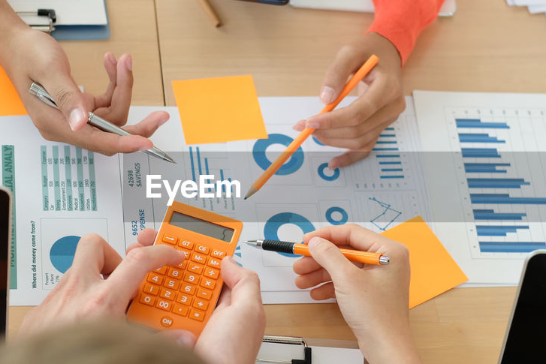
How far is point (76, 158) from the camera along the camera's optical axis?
0.87m

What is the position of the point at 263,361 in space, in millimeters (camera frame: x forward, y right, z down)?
(750, -11, 194)

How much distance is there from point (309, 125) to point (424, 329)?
0.29 meters

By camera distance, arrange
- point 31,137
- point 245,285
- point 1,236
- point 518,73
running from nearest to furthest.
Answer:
point 1,236, point 245,285, point 31,137, point 518,73

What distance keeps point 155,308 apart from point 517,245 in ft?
1.59

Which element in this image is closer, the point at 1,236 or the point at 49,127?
the point at 1,236

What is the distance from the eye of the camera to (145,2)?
100cm

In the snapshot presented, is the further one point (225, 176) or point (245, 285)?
point (225, 176)

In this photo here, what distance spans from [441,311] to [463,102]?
335mm

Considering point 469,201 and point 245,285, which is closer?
point 245,285

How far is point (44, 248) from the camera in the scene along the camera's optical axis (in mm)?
797

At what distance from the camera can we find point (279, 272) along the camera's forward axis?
0.84m

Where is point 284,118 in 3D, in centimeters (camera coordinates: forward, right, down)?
(95, 2, -9)

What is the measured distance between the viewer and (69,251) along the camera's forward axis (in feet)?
2.63

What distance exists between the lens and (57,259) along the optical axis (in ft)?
2.60

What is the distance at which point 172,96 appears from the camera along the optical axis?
0.94m

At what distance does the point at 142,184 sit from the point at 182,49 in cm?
22

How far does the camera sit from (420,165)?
3.16 feet

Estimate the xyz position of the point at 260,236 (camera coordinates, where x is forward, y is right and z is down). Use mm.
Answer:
(854, -16, 67)

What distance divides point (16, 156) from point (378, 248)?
453 millimetres

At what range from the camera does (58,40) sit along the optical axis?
951 millimetres

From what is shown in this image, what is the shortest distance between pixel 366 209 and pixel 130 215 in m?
0.30

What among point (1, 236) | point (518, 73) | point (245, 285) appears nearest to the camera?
point (1, 236)
